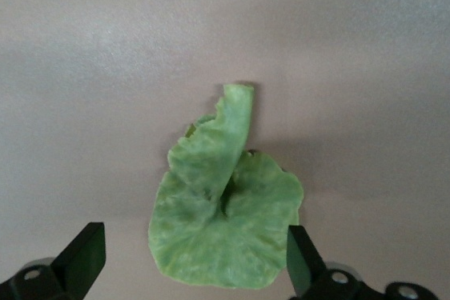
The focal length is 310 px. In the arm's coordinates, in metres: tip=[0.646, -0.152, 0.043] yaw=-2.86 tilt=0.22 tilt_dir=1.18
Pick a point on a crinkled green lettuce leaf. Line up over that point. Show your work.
Crinkled green lettuce leaf: at (227, 203)
Where the gripper would land: (208, 202)
Gap right in the picture ≈ 0.011 m
Gap up in the picture ≈ -0.004 m
Picture right, in the arm's axes = (cos(yaw), sin(yaw)) = (cos(-2.86), sin(-2.86)) = (-0.961, -0.278)
Picture up, in the arm's axes = (-sin(yaw), cos(yaw)) = (0.278, -0.961)
Move = gap right * picture right + gap up * picture up = 0.011 * (-0.961, -0.278) + (-0.004) * (0.278, -0.961) = (-0.012, 0.001) m
New position = tip + move = (0.646, -0.152) + (-0.012, 0.001) = (0.634, -0.151) m
Distance to move = sqrt((-0.012)^2 + 0.001^2) = 0.012 m
Lined up before moving (within 0.02 m)? 0.012 < 0.02, so yes
